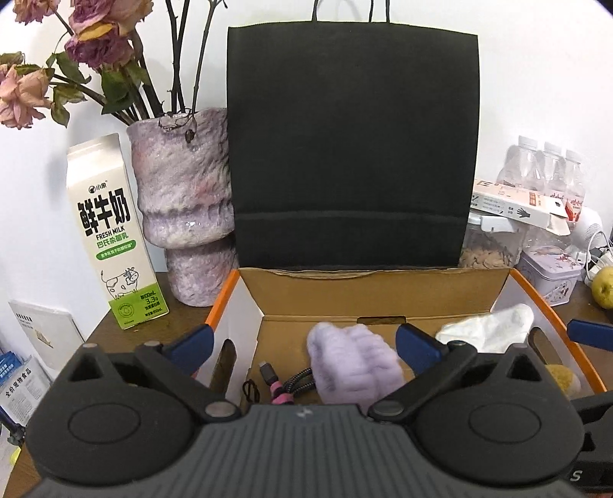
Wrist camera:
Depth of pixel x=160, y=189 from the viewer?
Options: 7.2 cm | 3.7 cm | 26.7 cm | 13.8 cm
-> 26.7 cm
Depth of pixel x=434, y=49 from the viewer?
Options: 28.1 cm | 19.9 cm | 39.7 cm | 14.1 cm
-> 19.9 cm
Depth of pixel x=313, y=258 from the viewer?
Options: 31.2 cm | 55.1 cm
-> 31.2 cm
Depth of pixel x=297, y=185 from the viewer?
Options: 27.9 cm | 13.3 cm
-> 27.9 cm
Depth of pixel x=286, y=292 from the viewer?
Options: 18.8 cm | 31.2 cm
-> 31.2 cm
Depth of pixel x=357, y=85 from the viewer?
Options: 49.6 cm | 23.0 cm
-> 23.0 cm
